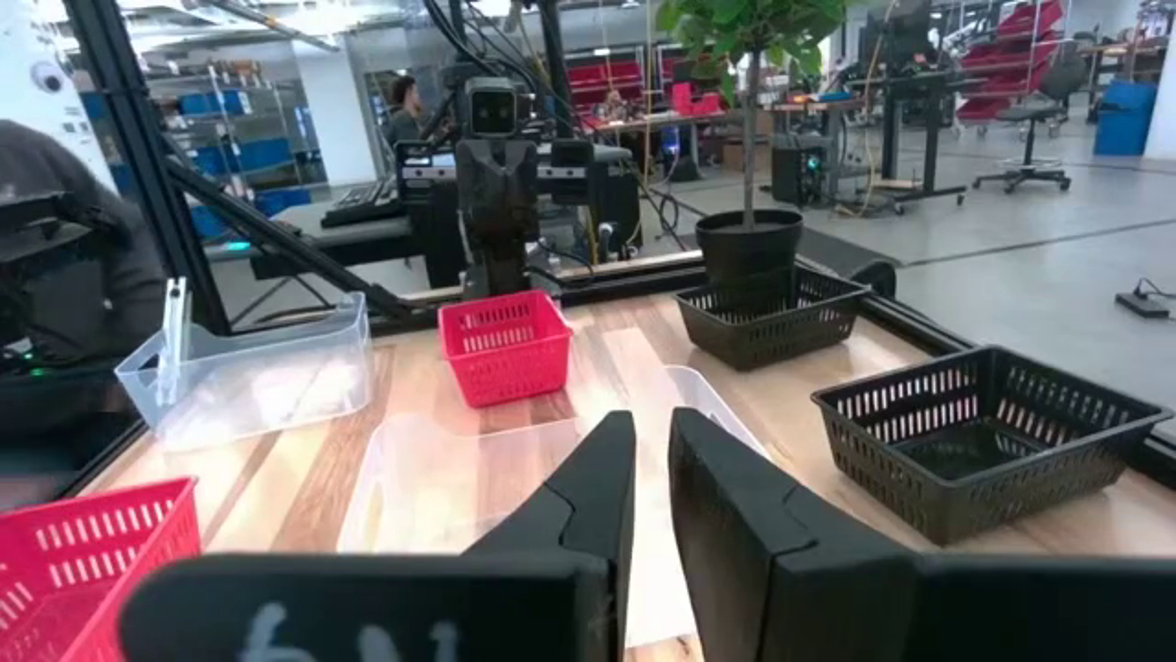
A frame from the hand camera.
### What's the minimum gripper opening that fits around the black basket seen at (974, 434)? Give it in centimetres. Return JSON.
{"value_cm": 16.2}

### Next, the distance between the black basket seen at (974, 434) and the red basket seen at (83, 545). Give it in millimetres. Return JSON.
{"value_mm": 580}

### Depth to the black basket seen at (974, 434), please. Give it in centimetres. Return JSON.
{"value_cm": 40.3}

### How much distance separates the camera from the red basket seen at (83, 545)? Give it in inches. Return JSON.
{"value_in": 14.4}

